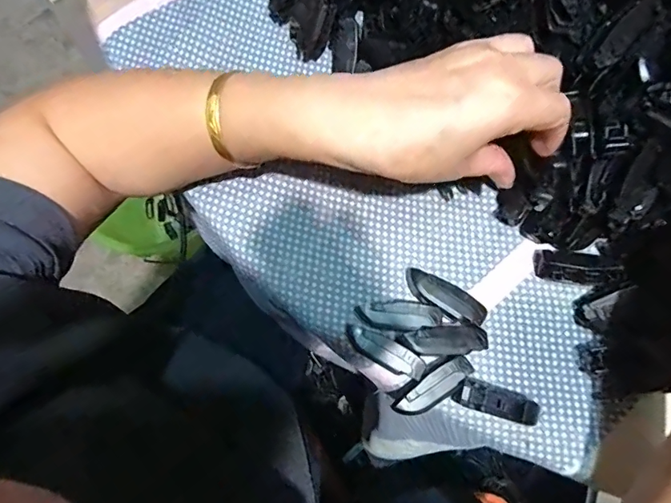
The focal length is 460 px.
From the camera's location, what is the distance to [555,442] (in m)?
0.294

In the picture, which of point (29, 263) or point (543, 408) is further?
point (543, 408)

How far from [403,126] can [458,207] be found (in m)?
0.122

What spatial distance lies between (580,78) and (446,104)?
0.117m

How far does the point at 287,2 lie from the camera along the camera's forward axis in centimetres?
34.6

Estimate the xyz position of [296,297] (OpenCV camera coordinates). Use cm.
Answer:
(-2.6, 3.1, 31.0)

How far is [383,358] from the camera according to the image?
0.951 feet

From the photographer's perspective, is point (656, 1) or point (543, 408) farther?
point (543, 408)

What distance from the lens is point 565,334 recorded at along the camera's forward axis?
308 millimetres

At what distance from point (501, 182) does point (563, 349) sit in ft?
0.412

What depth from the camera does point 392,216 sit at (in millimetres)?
323

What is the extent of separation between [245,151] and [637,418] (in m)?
0.299

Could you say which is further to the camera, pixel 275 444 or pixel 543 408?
pixel 275 444

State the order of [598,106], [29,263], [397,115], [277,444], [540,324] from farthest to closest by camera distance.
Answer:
[277,444]
[540,324]
[598,106]
[29,263]
[397,115]

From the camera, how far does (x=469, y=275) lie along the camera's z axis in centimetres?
31.3

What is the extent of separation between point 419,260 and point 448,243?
0.024m

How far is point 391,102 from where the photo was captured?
0.712 ft

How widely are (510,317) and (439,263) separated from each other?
59 mm

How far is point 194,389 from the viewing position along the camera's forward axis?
17.80 inches

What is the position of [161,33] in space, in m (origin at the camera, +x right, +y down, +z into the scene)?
(-0.133, -0.166, 0.349)

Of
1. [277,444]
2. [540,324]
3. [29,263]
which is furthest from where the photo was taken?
[277,444]

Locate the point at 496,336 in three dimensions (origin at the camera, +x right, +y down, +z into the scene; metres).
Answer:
(0.108, 0.056, 0.306)

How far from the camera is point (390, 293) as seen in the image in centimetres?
31.1
